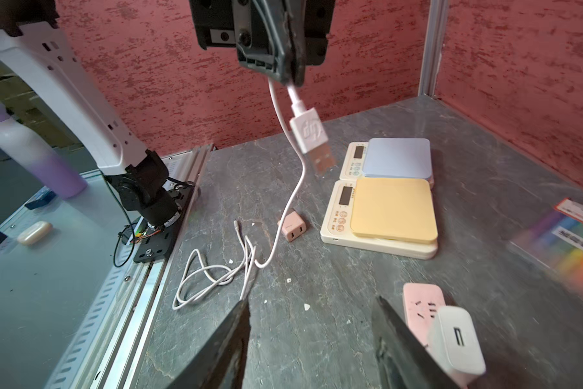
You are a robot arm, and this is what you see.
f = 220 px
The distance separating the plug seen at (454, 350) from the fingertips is 16cm.
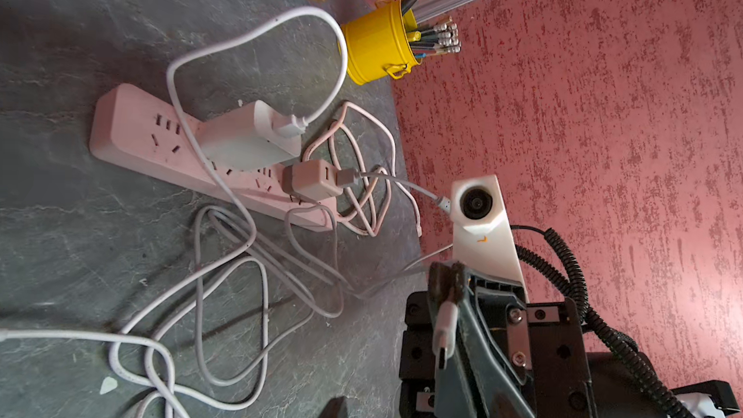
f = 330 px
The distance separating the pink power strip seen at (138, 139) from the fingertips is 23cm.
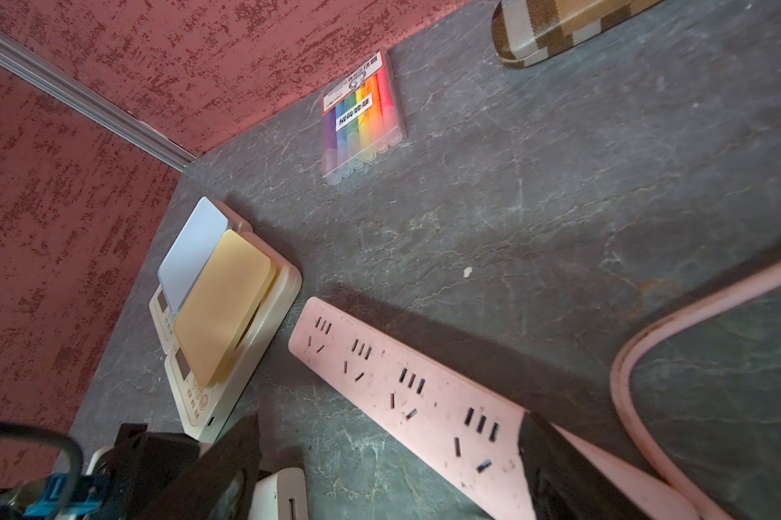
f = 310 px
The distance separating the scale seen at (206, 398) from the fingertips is 27cm.
